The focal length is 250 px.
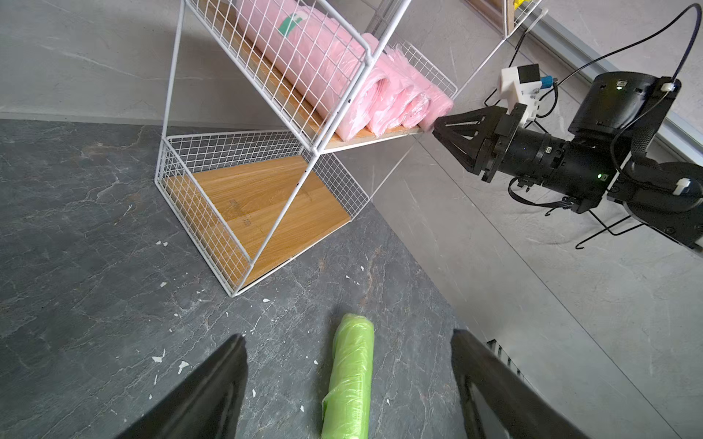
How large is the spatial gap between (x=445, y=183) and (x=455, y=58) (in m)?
0.264

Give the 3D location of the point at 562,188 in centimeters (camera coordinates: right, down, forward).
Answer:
(24.1, -2.3, 28.0)

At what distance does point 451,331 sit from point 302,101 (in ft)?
1.779

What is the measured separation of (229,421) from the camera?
0.263ft

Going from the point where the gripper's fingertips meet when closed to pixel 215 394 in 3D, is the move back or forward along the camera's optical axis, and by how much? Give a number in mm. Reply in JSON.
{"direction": "back", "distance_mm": 23}

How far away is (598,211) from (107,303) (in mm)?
744

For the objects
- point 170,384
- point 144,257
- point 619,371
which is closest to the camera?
point 170,384

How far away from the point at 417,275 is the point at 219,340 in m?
0.440

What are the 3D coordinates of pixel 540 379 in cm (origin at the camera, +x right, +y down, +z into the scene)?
(44.1, 36.9, 56.9)

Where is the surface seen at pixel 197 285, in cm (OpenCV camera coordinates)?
(-19.3, 8.9, 30.9)

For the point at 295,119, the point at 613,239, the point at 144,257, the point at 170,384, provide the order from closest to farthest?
the point at 295,119
the point at 170,384
the point at 144,257
the point at 613,239

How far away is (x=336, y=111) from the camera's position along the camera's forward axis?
6.77 inches

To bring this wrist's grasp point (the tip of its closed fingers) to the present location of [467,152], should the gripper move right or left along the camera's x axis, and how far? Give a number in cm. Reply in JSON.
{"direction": "right", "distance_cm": 14.9}

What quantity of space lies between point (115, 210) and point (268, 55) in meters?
0.276

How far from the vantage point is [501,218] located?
0.556 meters

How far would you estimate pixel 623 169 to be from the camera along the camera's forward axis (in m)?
0.239

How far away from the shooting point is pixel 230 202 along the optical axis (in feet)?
1.309

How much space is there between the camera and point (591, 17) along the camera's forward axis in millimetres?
410

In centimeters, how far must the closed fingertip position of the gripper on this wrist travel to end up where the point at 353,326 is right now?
27.8

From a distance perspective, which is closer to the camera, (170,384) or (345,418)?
(170,384)

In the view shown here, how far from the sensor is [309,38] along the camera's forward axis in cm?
18.6

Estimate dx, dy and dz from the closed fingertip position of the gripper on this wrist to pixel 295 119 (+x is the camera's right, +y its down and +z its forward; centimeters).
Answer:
(-4.5, -12.0, 10.5)

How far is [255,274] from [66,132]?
306 mm

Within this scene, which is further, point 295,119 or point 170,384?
point 170,384

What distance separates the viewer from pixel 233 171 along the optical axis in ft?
1.451

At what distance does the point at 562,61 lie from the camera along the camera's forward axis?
0.437 meters

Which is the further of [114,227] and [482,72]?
[482,72]
